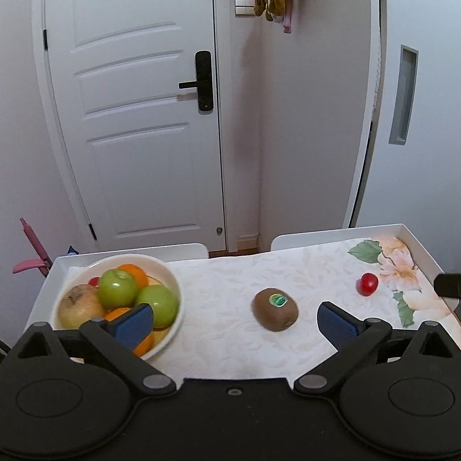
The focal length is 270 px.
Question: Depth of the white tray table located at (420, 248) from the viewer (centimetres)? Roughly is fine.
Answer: Along the camera's viewing axis, the white tray table located at (420, 248) is 40 cm out.

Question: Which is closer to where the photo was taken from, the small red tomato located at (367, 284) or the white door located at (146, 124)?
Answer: Between the small red tomato located at (367, 284) and the white door located at (146, 124), the lens is nearest to the small red tomato.

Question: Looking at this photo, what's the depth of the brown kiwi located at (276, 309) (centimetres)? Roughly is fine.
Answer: From the lens, the brown kiwi located at (276, 309) is about 32 cm away.

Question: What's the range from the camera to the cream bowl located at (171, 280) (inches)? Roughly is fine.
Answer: Looking through the camera, the cream bowl located at (171, 280) is about 15 in away.

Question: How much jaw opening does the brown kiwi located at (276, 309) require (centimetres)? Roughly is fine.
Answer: The real width of the brown kiwi located at (276, 309) is roughly 6 cm.

